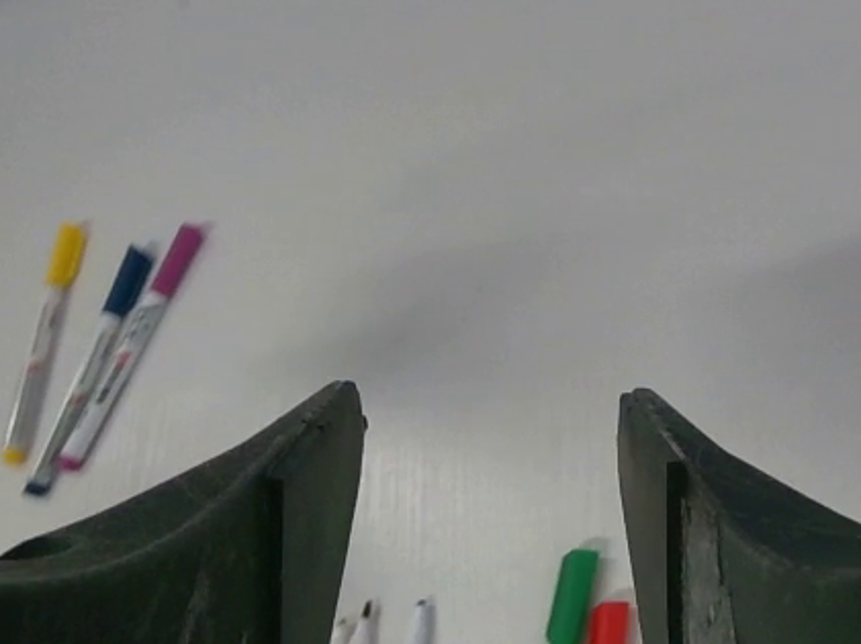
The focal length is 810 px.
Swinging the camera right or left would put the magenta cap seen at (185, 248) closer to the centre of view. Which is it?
Left.

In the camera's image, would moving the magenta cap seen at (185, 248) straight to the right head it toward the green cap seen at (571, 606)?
Yes.

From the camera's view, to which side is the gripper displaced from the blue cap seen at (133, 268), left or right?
Right.

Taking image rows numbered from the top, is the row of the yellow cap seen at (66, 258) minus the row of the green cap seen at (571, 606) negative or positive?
Negative.

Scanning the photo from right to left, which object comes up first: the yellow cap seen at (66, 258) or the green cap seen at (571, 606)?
The green cap.

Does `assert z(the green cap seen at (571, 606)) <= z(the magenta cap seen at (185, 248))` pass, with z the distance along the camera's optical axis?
Yes.

